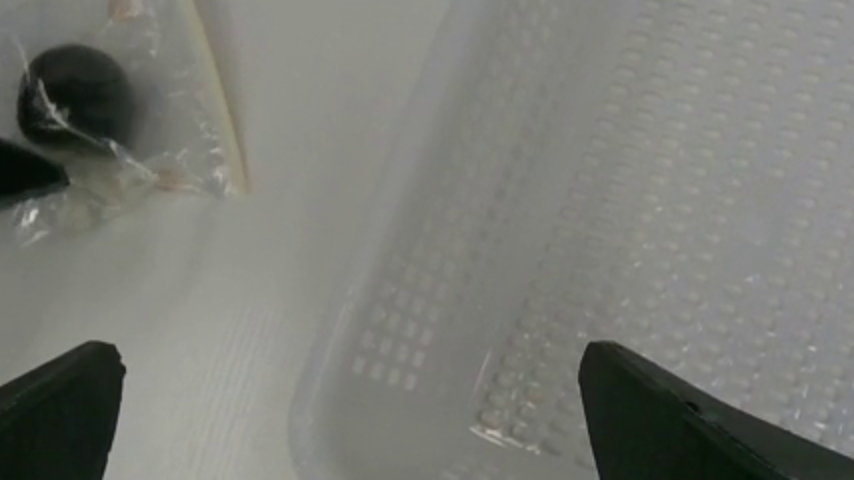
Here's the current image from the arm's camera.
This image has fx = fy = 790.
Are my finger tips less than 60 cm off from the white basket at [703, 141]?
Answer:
yes
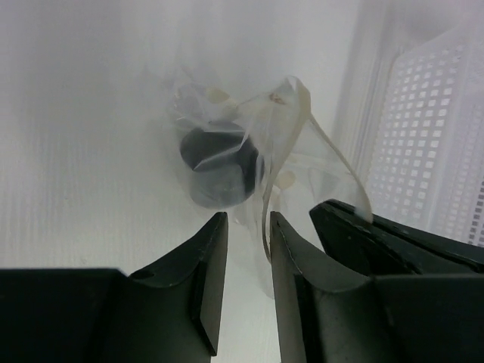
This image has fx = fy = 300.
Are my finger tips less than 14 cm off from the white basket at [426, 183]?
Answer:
no
